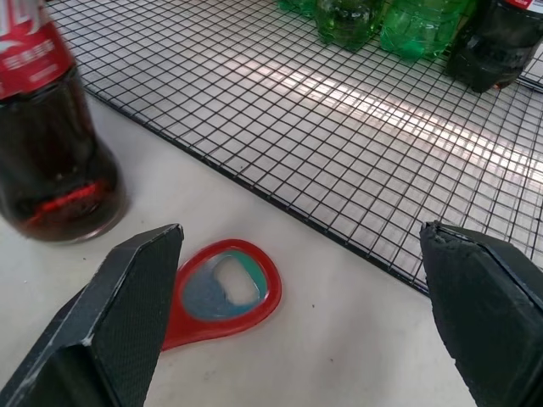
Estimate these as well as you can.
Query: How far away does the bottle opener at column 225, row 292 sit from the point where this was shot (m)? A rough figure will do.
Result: about 0.16 m
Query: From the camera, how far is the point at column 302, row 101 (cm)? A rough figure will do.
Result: about 27 cm
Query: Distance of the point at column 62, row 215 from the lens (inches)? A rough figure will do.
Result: about 6 in
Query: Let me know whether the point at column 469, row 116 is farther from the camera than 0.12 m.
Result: yes
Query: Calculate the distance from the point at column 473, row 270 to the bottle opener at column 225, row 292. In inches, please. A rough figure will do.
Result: about 4 in
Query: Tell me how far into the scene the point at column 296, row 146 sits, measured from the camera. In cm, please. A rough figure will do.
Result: about 23 cm
